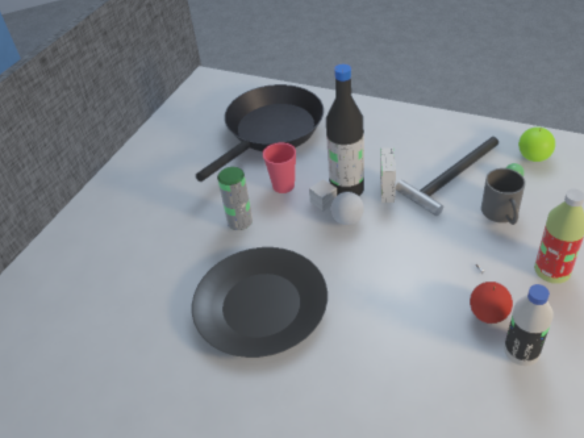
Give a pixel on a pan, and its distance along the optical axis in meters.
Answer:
(268, 121), 1.543 meters

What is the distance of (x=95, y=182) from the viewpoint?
144.3 centimetres

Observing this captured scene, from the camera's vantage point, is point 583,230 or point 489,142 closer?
point 583,230

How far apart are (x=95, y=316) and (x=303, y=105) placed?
2.347ft

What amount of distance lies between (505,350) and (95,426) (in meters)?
0.672

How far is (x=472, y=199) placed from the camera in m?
1.300

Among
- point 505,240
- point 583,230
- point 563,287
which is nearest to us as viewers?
point 583,230

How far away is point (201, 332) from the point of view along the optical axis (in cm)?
110.4

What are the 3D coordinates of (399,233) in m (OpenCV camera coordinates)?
(0.215, 0.029, 1.252)

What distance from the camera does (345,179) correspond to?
1.290m

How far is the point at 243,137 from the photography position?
1.507 meters

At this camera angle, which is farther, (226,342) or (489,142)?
(489,142)

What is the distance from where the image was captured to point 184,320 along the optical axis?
3.781ft

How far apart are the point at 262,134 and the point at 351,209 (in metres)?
0.381

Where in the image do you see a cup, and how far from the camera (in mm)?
[280, 171], 1308 mm

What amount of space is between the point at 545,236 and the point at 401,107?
1.912 feet

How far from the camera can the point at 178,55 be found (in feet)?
5.416

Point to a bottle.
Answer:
(345, 137)

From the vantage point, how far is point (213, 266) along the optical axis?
120.5 cm

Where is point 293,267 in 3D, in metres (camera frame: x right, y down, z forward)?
(0.004, 0.092, 1.198)
